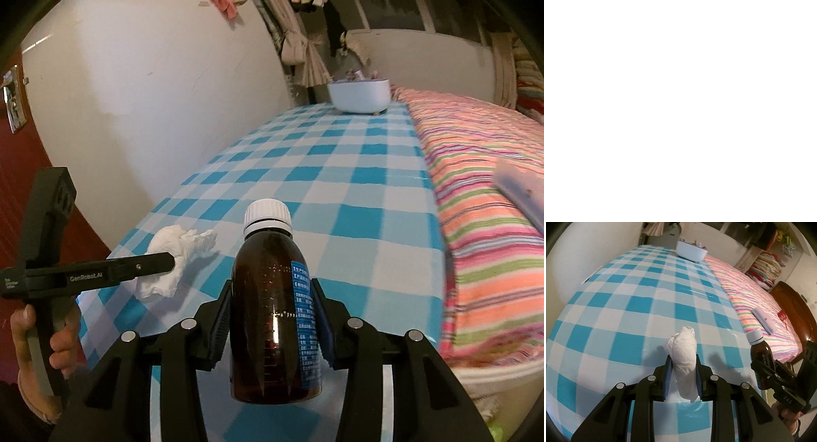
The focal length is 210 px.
[INFO] more remote of the tissue at (180, 252) and the brown medicine bottle at (272, 323): tissue
[INFO] the surface at (239, 218) to the surface at (310, 91) dist (centimeters): 195.8
[INFO] the white wall at (153, 102) depth value (centimeters): 55.9
